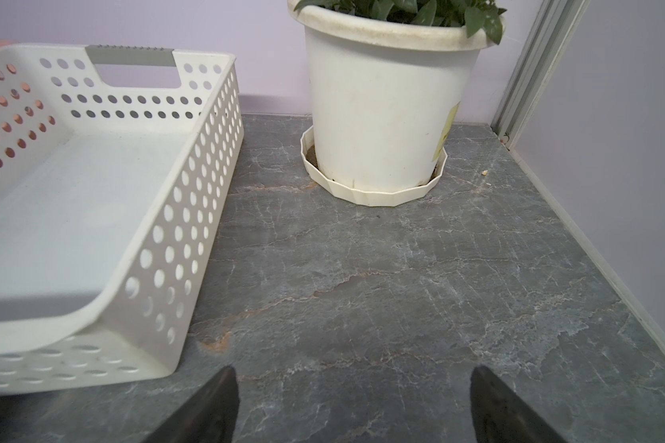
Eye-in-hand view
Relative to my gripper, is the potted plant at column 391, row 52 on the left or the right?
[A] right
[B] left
[A]
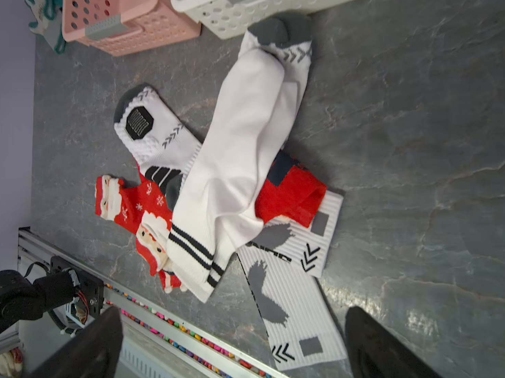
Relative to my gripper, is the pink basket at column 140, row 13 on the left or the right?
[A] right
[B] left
[B]
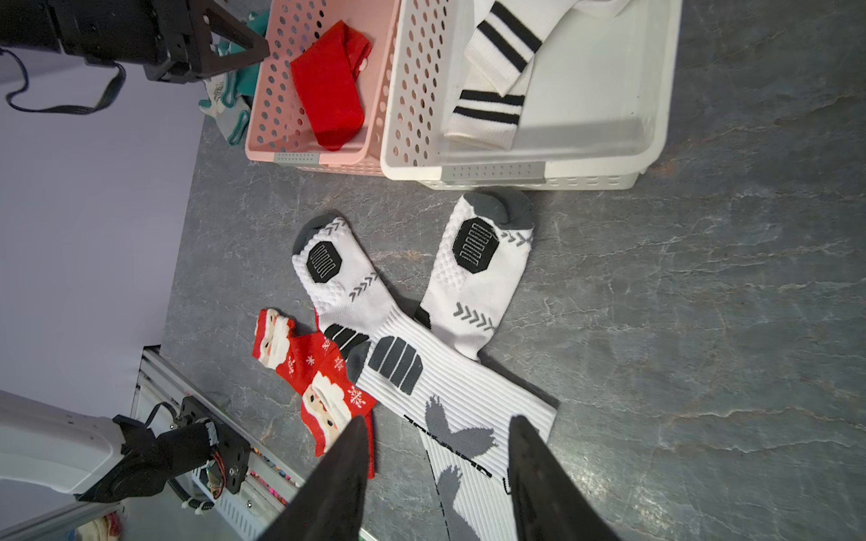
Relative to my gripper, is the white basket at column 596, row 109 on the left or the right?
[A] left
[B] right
[B]
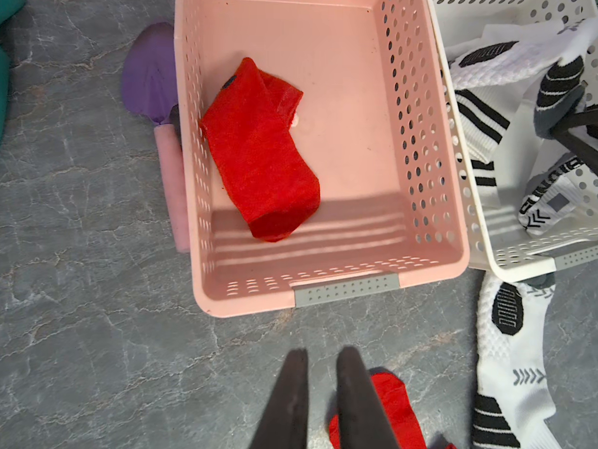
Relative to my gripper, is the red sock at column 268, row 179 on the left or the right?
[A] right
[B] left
[B]
